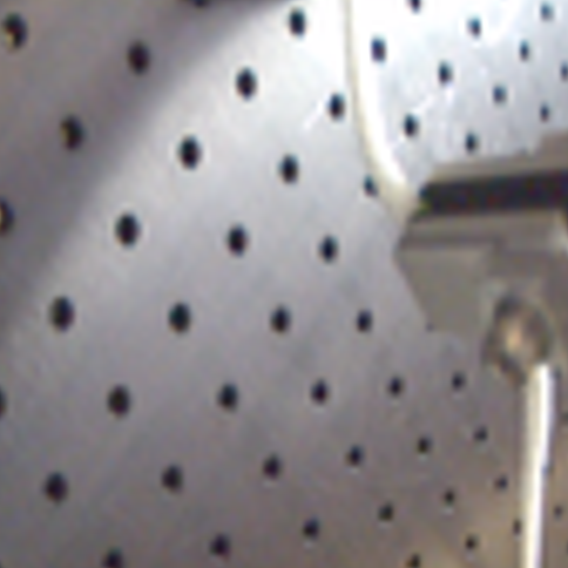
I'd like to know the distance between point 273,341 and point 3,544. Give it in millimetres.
93mm.
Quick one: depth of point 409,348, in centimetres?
25.6cm.
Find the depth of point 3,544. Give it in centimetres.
17.3cm.
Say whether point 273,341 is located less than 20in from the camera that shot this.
Yes.
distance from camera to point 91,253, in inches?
7.2in.
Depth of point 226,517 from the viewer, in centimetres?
21.4cm.
